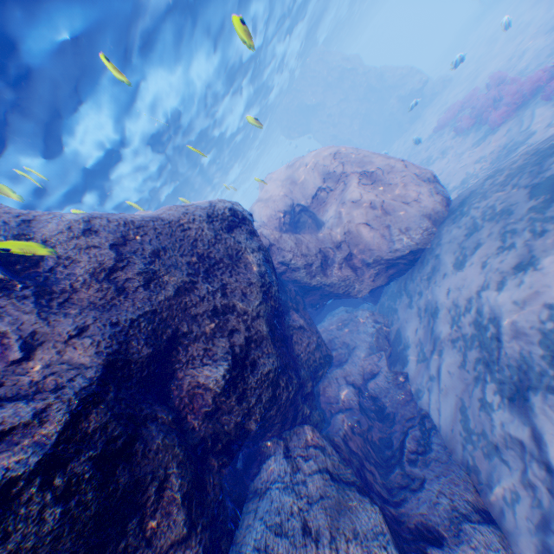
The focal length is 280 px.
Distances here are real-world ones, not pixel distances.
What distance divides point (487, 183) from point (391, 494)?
25.5 ft

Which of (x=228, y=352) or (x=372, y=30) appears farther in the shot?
(x=372, y=30)

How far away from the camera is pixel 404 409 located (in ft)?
22.1

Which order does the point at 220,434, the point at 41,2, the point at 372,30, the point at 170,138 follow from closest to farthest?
the point at 220,434, the point at 41,2, the point at 170,138, the point at 372,30

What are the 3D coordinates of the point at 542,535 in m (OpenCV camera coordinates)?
(3.24, 3.15, 3.38)

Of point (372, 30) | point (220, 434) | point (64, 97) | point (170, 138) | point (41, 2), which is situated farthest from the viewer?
point (372, 30)

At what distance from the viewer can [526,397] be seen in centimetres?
389

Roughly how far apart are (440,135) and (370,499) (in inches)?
842

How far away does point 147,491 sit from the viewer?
2.88m

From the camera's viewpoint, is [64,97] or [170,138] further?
[170,138]

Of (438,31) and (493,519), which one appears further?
(438,31)

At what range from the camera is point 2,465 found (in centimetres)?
213

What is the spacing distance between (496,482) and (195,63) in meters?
17.2

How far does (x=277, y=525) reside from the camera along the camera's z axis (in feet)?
12.2

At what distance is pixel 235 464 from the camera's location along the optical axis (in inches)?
196

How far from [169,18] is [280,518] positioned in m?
14.4

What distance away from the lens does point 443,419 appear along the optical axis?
5.48 metres

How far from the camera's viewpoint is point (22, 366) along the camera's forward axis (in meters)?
2.87

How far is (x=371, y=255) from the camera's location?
332 inches

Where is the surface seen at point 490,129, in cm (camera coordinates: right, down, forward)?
(976, -675, 1266)

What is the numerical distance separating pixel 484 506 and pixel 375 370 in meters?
3.80

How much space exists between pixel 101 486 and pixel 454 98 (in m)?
28.4

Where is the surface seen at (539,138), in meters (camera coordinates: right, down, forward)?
(8.53, -4.51, 8.99)
